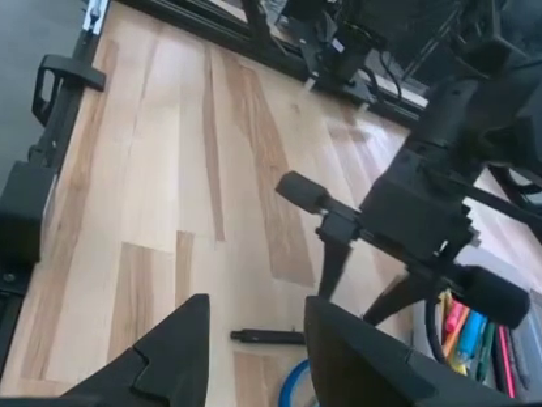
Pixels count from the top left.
The distance from the fingertips to the pen @ (268, 336) is 22 cm.
The left/right gap between the gripper fingers and the box @ (530, 342) measures 30 cm to the right.
Moving straight along its axis, the tool tip reaches the level of the box @ (530, 342) after 26 cm.
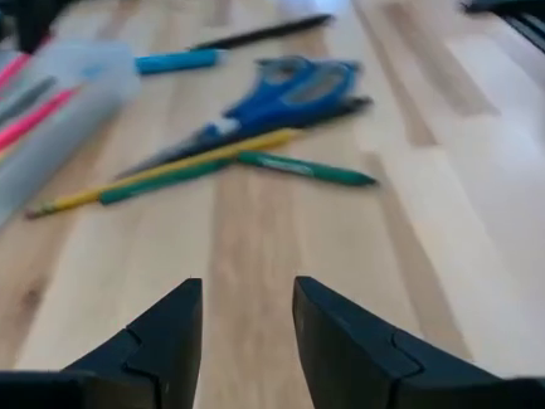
The distance from the fingertips to the green pen @ (306, 169) is 15 cm.
The left/right gap between the gripper fingers and the yellow pencil @ (171, 166) measures 4 cm to the left.
Moving straight along its axis, the tool tip reaches the level of the yellow pencil @ (171, 166) after 17 cm.
